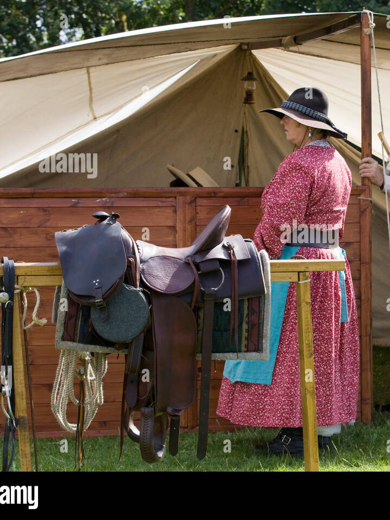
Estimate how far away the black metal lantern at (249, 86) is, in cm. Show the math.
Opposite edges: (250, 71), (246, 104)
True span: about 27.1 cm
Span in pixels = sqrt((250 - 246)^2 + (104 - 71)^2) = 33 px
Focal length: about 780 px
Depth = focal length * true span / span in pixels = 780 * 27.1 / 33 = 640.5 cm
